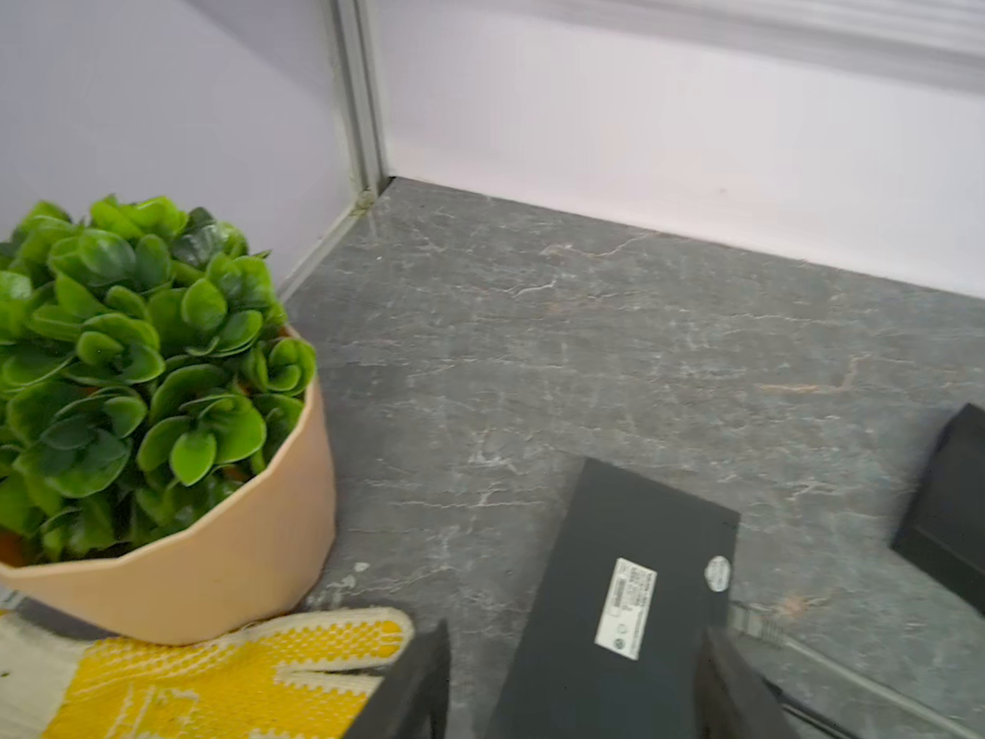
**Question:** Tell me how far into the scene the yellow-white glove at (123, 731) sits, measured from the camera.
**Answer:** 244 millimetres

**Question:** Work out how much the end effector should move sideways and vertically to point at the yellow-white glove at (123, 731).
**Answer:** 199 millimetres left and 164 millimetres down

